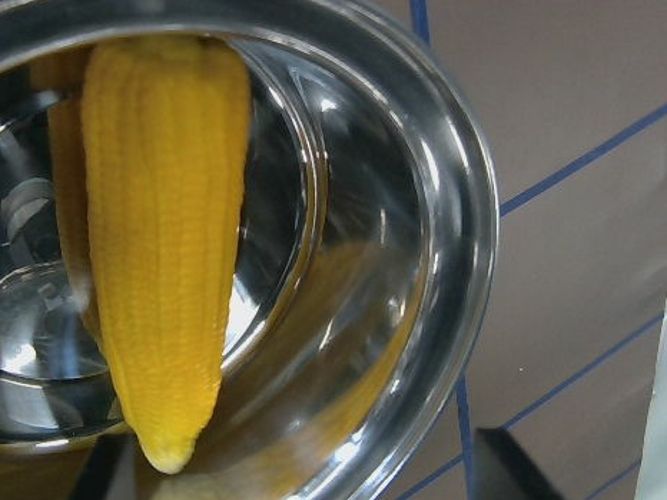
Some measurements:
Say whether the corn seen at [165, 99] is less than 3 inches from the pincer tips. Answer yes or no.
No.
